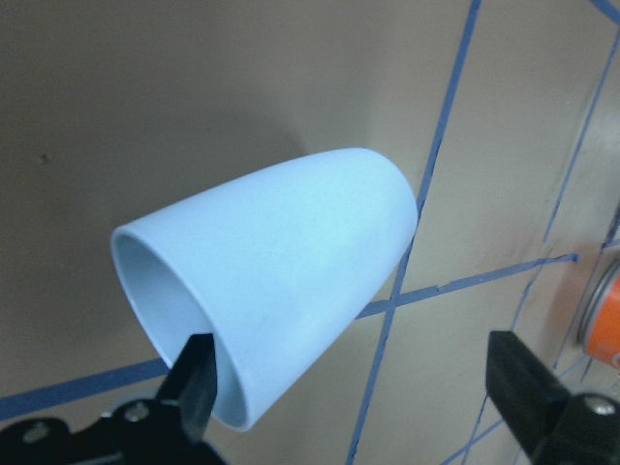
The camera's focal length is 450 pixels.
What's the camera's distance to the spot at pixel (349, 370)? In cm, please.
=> 29.9 cm
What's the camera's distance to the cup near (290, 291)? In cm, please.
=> 14.3 cm
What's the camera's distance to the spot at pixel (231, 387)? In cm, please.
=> 15.4 cm
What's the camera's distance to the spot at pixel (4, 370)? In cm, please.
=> 14.4 cm
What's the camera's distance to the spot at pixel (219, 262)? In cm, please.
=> 13.4 cm
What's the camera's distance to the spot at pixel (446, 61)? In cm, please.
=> 27.3 cm
